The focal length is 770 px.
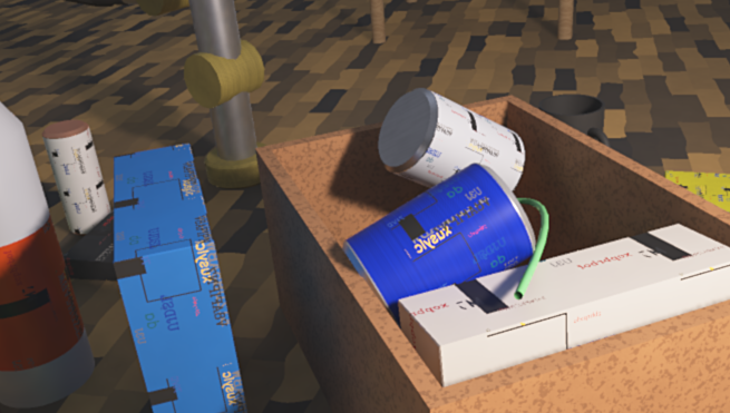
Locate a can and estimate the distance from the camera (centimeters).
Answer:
(443, 238), 48.2 centimeters

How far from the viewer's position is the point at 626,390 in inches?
16.29

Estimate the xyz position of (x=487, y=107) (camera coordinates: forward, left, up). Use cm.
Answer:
(74.6, -11.8, 9.5)

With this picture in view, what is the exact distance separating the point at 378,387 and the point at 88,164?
583 mm

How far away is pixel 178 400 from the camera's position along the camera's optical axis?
1.645ft

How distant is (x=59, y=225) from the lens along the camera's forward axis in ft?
3.197

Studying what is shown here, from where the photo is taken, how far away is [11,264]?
0.602 meters

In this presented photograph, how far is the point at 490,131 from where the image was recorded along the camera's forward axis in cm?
65.0

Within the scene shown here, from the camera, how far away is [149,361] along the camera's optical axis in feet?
1.585

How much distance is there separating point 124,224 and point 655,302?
33.2 cm

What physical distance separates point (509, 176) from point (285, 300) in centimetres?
23.7

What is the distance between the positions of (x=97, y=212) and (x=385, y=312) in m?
0.594

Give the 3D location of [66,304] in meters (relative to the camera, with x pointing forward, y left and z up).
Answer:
(0.653, 0.254, -0.083)

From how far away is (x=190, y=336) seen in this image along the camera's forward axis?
48.4cm

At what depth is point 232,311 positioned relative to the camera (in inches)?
30.20
